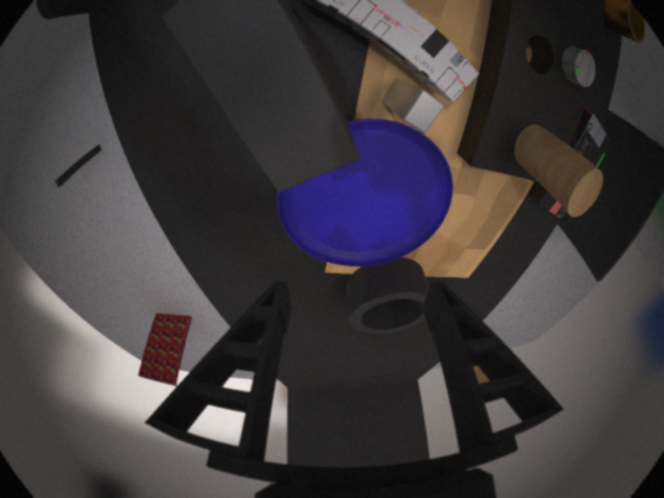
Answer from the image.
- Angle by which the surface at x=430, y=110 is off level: 0 degrees
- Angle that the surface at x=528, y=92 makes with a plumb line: 90 degrees
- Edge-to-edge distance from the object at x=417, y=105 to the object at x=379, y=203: 0.6 centimeters
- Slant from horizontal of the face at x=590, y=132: 2 degrees
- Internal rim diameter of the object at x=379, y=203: 14.9 centimeters
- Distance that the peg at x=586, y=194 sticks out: 6.6 centimeters
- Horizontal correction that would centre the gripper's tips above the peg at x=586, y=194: 16.1 centimeters
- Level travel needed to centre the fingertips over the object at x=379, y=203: 3.8 centimeters
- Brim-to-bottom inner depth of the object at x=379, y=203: 1.1 centimeters
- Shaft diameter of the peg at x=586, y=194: 3.9 centimeters
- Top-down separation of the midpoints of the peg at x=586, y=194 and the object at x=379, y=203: 15.3 centimeters
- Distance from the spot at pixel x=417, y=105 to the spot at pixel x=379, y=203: 11.0 centimeters
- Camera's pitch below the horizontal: 44 degrees
